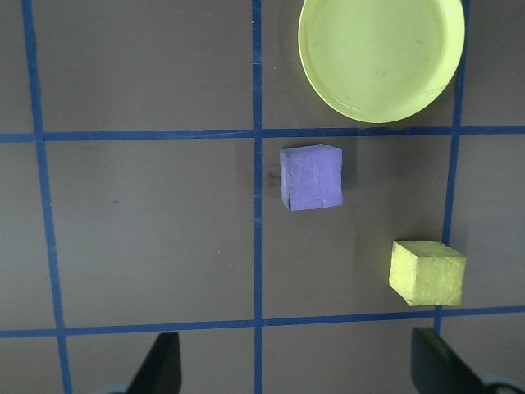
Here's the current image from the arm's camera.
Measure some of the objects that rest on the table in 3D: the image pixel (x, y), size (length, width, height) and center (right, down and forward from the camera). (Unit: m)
1. yellow cube: [423, 272], [0.067, 0.062, 0.064], [0.191, 0.087, 0.456] m

